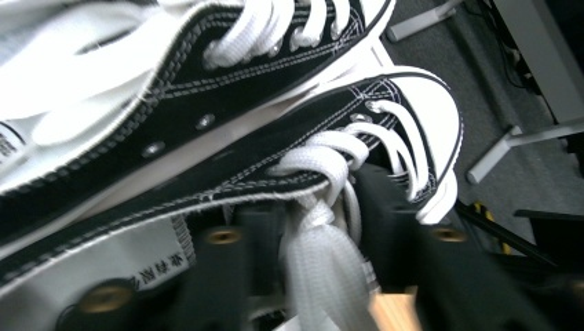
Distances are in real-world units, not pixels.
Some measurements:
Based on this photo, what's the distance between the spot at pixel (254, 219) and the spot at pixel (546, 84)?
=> 1.70 metres.
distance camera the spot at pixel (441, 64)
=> 1.48 metres.
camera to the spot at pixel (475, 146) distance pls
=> 1.49 metres.
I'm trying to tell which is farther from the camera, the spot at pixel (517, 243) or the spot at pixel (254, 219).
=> The spot at pixel (517, 243).
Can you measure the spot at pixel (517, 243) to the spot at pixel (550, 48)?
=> 0.82 metres.
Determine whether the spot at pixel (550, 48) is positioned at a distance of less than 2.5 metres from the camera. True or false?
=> True.
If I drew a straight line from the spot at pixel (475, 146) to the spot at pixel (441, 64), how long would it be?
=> 0.45 metres.
